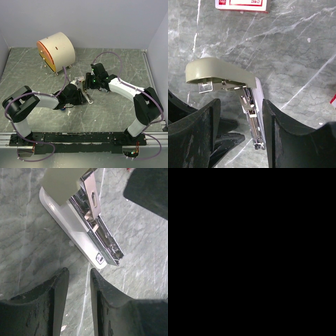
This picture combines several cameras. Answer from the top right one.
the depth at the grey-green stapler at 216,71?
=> The camera is 112 millimetres from the grey-green stapler at 216,71.
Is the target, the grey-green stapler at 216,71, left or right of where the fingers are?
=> left
